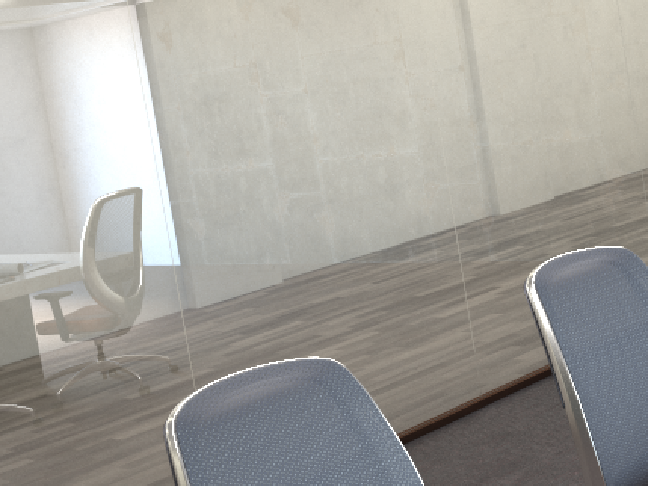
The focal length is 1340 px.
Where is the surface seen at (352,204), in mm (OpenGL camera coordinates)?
(124, 165, -5738)

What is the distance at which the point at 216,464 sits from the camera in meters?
2.23

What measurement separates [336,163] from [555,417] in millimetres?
1477

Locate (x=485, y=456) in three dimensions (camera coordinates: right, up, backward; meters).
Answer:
(0.66, -0.87, -5.52)

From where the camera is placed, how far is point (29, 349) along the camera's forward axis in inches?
187

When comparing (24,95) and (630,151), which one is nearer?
(24,95)

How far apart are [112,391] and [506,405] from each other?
2044mm

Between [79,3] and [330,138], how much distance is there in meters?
1.26

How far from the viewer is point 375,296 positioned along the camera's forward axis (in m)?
5.82

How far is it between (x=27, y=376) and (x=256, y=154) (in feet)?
4.14

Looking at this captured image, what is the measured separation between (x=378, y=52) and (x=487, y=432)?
5.66ft

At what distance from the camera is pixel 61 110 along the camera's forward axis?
190 inches

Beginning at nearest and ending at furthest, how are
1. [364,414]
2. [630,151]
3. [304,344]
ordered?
1. [364,414]
2. [304,344]
3. [630,151]

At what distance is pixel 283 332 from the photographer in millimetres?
5478

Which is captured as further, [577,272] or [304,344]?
[304,344]

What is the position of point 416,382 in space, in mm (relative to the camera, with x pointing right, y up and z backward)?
(410, -617, -5977)

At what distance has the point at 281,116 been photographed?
216 inches

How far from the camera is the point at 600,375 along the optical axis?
2838 millimetres

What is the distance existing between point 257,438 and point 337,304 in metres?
3.38

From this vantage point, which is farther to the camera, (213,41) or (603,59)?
(603,59)

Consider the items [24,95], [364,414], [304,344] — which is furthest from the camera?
[304,344]

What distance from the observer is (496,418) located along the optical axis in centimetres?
603

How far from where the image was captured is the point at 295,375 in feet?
7.95
